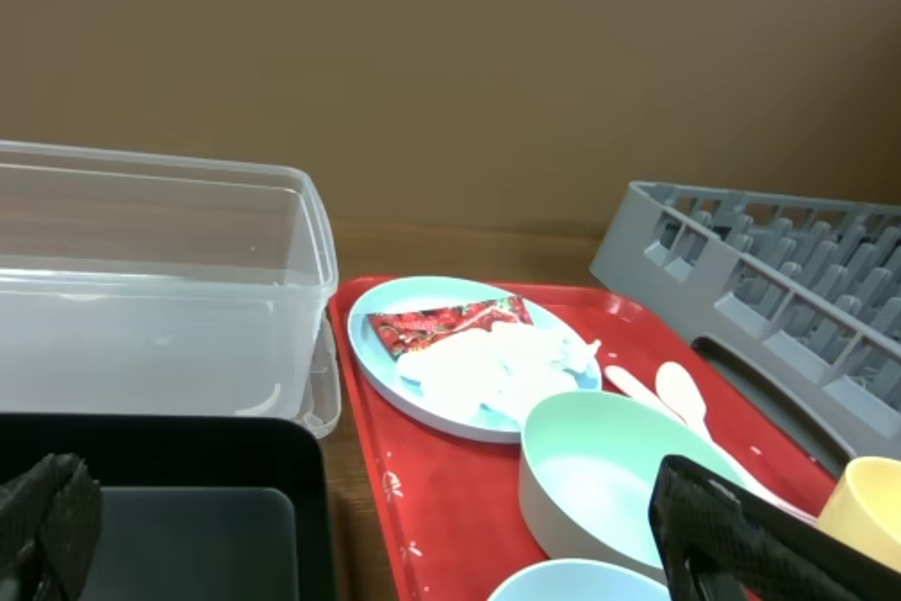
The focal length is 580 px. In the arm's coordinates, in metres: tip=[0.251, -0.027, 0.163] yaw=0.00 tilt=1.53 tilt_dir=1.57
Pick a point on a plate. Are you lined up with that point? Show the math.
Plate: at (420, 295)
Where the gripper would land if it went straight down: below the picture
Offset right in the picture ≈ 0.061 m
Offset up in the picture ≈ 0.345 m
Picture right, in the arm's axes = (cos(yaw), sin(yaw)) = (cos(0.00), sin(0.00)) = (1.000, 0.000)
Picture up, in the arm's axes = (-sin(yaw), cos(yaw)) = (0.000, 1.000)
Move = offset right × picture right + offset up × picture up = 0.061 × (1.000, 0.000) + 0.345 × (0.000, 1.000) = (0.061, 0.345) m
Target = tip + move = (0.251, -0.027) + (0.061, 0.345) = (0.312, 0.318) m
Length of the move = √(0.061² + 0.345²) = 0.350 m
Lined up (within 0.02 m)? 0.350 ≥ 0.02, so no
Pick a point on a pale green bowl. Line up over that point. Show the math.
Pale green bowl: at (614, 477)
Where the gripper would land if it went straight down: below the picture
Offset right in the picture ≈ 0.167 m
Offset up in the picture ≈ 0.174 m
Picture right, in the arm's axes = (cos(yaw), sin(yaw)) = (cos(0.00), sin(0.00)) = (1.000, 0.000)
Picture up, in the arm's axes = (-sin(yaw), cos(yaw)) = (0.000, 1.000)
Move = offset right × picture right + offset up × picture up = 0.167 × (1.000, 0.000) + 0.174 × (0.000, 1.000) = (0.167, 0.174) m
Target = tip + move = (0.251, -0.027) + (0.167, 0.174) = (0.418, 0.147) m
Length of the move = √(0.167² + 0.174²) = 0.241 m
Lined up to begin with (within 0.02 m)? 0.241 ≥ 0.02, so no
